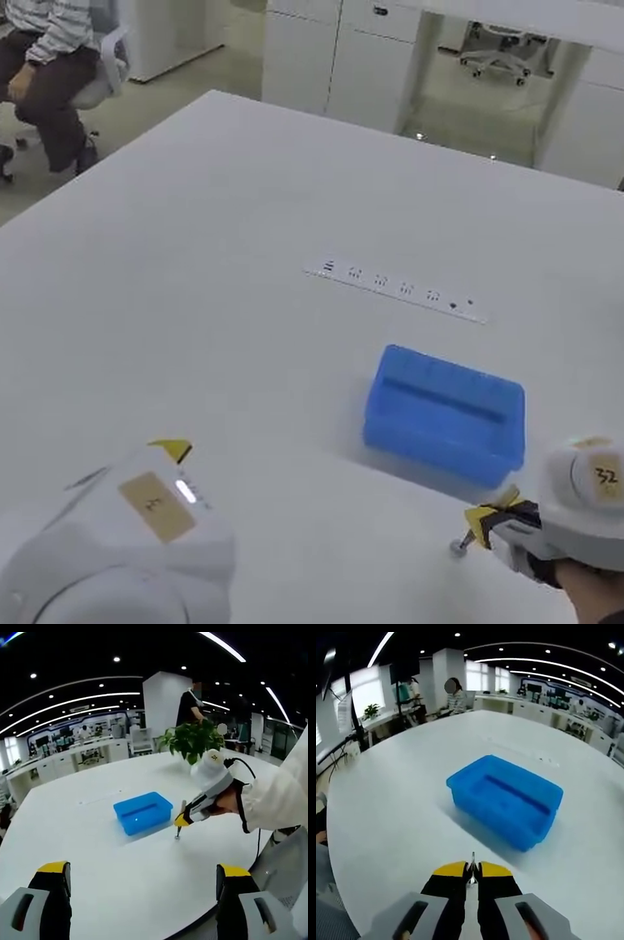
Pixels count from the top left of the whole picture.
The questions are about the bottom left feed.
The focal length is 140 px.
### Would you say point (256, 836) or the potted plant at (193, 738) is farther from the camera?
The potted plant at (193, 738)

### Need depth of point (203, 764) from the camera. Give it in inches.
9.0in

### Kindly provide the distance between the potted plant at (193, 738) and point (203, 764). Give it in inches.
19.0in

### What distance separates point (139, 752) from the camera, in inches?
111.0in

